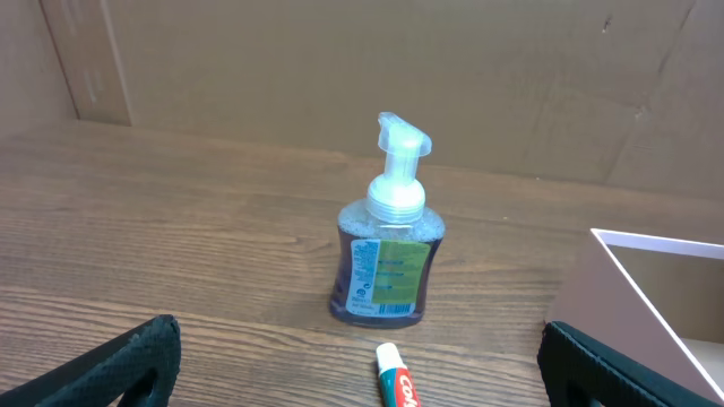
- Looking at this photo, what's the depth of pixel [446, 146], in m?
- about 0.601 metres
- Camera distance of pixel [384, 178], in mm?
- about 262 millimetres
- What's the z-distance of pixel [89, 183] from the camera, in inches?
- about 18.2 inches
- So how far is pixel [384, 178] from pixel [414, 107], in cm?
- about 34.3 centimetres
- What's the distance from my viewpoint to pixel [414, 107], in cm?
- about 57.1 centimetres
